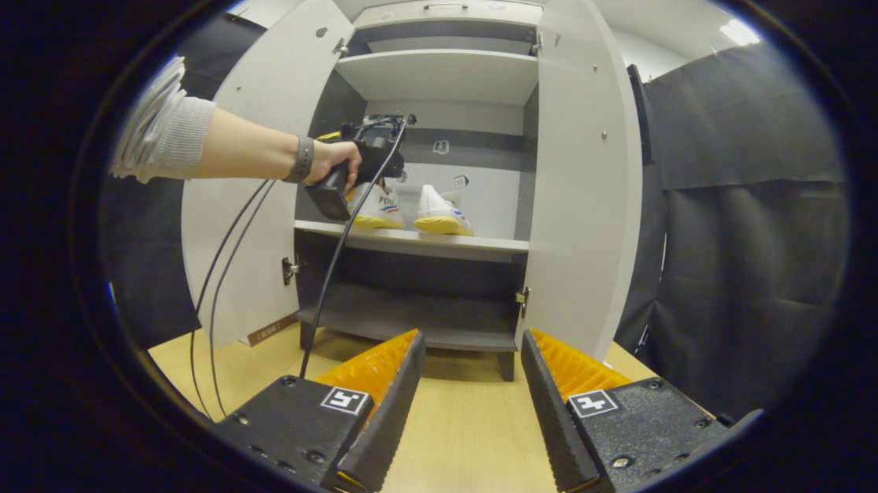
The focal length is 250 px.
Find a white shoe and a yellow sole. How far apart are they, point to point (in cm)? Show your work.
White shoe: pixel (379, 216), depth ≈ 39.9 cm
Yellow sole: pixel (442, 225), depth ≈ 39.8 cm
Offset across the image ≈ 10.9 cm
Depth offset = 39.9 - 39.8 = 0.1 cm
Straight-line distance = sqrt(offset across the image^2 + depth offset^2) = sqrt(10.9^2 + 0.1^2) = 10.9 cm
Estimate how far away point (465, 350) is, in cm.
55.6
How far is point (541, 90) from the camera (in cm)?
39.9
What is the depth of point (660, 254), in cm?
95.4
